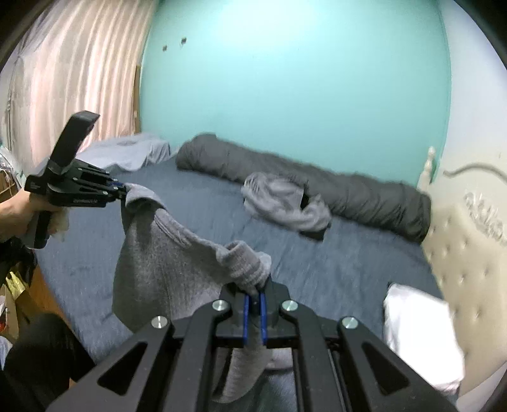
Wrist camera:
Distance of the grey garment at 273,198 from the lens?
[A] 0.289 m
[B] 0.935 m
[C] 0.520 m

[B] 0.935 m

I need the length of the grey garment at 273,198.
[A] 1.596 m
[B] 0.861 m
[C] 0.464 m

[C] 0.464 m

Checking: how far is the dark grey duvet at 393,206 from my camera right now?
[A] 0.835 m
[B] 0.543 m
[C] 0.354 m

[A] 0.835 m

